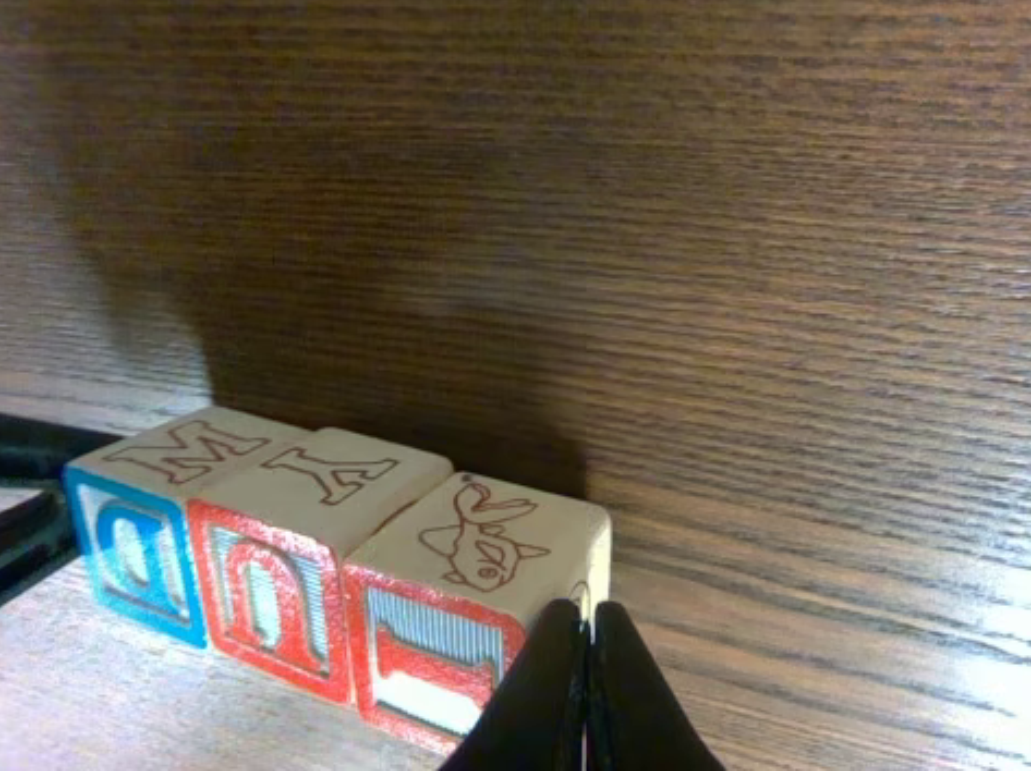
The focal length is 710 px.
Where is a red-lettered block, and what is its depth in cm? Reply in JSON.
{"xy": [284, 519], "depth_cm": 10.4}
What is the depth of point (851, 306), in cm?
10.2
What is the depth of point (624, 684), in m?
0.069
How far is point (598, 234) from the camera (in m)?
0.109
